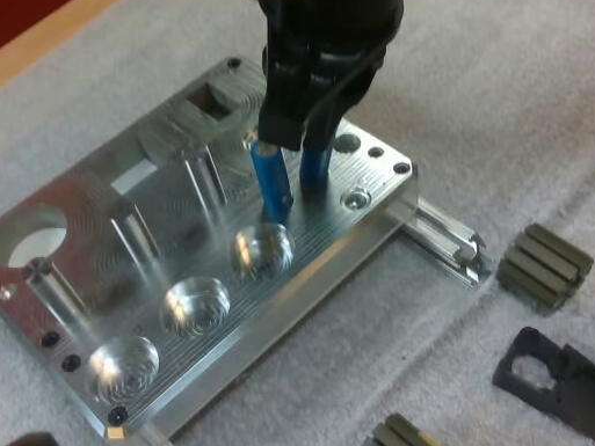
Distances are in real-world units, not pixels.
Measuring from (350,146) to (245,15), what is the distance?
0.777 feet

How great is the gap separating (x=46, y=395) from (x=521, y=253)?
0.972ft

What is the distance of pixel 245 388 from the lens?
0.414 metres

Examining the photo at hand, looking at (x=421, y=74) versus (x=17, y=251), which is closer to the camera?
(x=17, y=251)

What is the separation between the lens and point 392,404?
39.5 cm

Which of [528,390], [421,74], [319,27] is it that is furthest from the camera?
[421,74]

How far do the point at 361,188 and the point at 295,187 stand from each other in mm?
40

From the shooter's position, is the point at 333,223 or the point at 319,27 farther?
the point at 333,223

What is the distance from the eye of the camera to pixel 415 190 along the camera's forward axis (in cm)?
43.5

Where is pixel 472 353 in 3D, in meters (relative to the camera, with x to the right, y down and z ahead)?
(0.102, 0.076, 0.407)

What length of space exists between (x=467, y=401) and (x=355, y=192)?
0.446 feet

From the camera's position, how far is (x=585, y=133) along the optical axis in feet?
1.628

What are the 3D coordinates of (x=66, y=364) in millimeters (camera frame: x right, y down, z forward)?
(-124, 76, 380)

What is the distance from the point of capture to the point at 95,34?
634mm

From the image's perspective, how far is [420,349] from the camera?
41.3 cm

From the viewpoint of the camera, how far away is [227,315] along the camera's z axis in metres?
0.385

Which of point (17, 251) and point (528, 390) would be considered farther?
point (17, 251)

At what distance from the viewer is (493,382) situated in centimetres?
39.4

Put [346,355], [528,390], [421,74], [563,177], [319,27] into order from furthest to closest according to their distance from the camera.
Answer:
[421,74] → [563,177] → [346,355] → [528,390] → [319,27]

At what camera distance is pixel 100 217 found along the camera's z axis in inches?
17.22

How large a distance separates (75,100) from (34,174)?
7.9 centimetres

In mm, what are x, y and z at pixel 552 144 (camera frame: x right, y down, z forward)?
(177, -55, 494)

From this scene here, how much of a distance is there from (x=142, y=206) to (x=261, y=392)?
135mm
